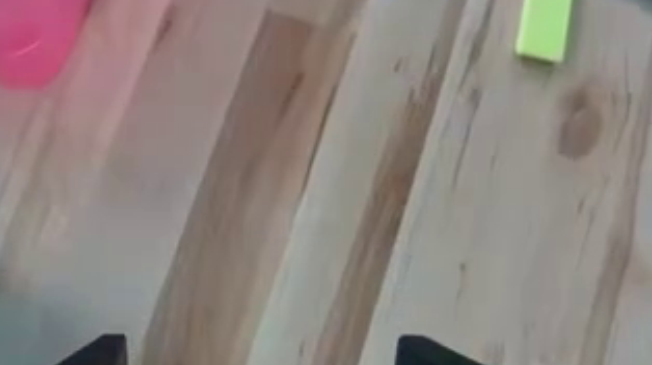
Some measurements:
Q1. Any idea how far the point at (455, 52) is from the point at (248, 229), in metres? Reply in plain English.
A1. Straight line: 0.130 meters.

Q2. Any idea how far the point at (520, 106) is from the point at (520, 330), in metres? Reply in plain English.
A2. Straight line: 0.103 meters.

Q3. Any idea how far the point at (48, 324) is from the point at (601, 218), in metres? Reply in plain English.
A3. Straight line: 0.247 meters.

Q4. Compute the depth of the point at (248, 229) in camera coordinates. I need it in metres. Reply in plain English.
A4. 0.294 meters, roughly.

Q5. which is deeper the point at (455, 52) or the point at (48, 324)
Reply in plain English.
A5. The point at (455, 52).

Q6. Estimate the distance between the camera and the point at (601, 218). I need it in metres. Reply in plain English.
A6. The point at (601, 218) sits about 0.322 meters away.

